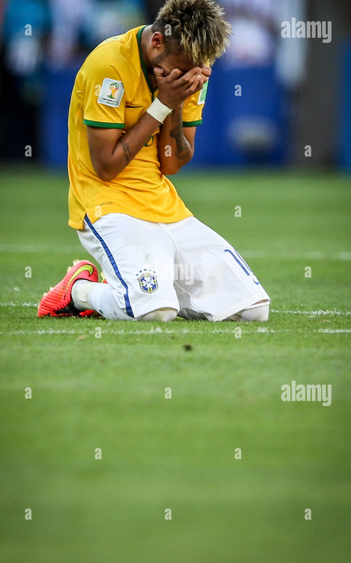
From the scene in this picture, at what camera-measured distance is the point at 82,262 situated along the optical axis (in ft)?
17.6

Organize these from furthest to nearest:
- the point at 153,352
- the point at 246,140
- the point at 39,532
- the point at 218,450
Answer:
the point at 246,140 → the point at 153,352 → the point at 218,450 → the point at 39,532

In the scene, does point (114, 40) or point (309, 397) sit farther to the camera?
point (114, 40)

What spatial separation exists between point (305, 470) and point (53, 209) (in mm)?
8614

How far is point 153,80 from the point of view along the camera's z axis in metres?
5.06

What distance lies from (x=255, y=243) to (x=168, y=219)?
3.69m

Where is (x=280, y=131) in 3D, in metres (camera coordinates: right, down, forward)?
(1.83, -2.61, 17.75)

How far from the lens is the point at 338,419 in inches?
145

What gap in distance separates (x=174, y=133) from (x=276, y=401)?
6.23ft

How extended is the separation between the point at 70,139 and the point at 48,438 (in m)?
2.28

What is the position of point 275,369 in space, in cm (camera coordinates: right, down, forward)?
(41, 36, 417)

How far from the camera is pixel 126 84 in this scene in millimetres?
4960

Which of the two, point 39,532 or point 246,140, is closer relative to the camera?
point 39,532

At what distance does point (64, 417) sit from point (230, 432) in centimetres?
59

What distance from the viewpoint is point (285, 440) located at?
345 cm

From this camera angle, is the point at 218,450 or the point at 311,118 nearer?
the point at 218,450

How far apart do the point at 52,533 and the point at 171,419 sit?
85 cm

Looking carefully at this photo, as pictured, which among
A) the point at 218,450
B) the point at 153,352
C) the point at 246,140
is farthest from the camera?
the point at 246,140

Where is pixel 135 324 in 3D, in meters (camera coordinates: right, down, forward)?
(-0.19, 0.21, 4.93)

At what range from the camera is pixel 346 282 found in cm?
676

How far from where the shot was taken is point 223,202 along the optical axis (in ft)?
39.3

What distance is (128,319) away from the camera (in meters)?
5.00

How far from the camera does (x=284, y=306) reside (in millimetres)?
5772
